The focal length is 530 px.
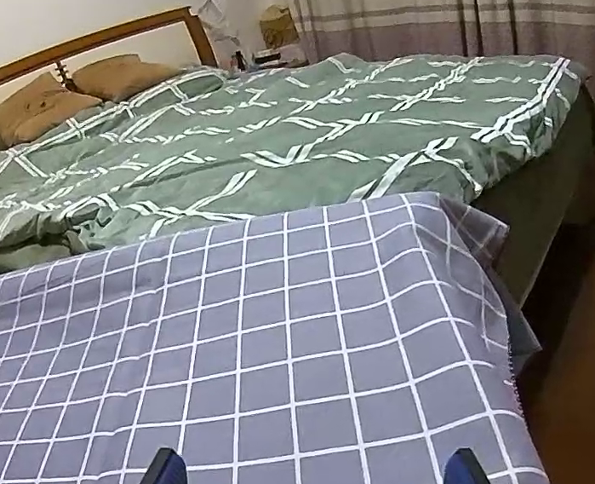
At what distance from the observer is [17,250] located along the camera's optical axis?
1.226m

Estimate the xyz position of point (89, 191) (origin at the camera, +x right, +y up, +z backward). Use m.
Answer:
(-0.548, 0.149, -1.317)

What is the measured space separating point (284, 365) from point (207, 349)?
0.049m

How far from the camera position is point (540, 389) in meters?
1.188

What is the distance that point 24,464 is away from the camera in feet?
0.740

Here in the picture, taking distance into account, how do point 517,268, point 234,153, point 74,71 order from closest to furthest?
point 517,268 < point 234,153 < point 74,71

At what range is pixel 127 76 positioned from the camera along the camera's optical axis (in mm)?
2434

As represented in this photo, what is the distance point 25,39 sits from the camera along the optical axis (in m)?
2.233

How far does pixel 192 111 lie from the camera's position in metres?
1.953

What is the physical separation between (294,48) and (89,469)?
337.0 cm

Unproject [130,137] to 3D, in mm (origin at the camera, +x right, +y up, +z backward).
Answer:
(-594, 388, -1798)

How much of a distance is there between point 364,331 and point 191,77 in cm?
246.6

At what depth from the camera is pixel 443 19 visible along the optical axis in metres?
2.713

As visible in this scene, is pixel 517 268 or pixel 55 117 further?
pixel 55 117

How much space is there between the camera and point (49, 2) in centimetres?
229.8

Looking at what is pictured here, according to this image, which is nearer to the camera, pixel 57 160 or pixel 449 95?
pixel 449 95

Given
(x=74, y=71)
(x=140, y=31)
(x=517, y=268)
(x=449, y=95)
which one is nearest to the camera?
(x=517, y=268)

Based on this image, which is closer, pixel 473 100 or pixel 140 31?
pixel 473 100

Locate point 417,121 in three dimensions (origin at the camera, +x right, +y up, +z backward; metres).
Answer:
(0.281, 0.293, -1.210)

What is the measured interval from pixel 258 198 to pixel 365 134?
14.06 inches

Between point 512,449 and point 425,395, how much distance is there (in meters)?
0.047

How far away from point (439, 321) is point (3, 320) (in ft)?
1.042

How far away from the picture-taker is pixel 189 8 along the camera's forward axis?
9.657 feet
